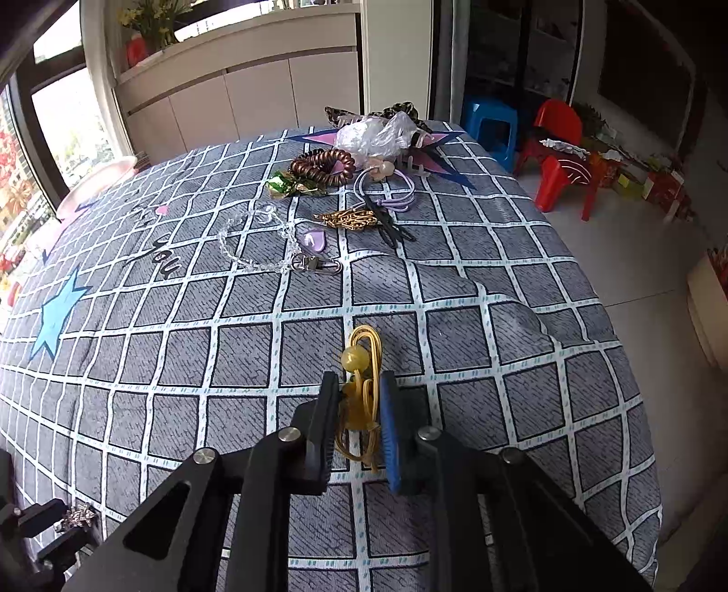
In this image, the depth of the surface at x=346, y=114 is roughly two hundred seventy-three millimetres.
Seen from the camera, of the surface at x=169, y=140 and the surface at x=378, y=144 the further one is the surface at x=169, y=140.
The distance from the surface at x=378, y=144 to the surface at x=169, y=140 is one thousand three hundred ninety-five millimetres.
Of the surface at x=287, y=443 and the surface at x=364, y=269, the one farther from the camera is the surface at x=364, y=269.
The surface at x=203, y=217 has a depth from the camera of two hundred twenty-four millimetres.
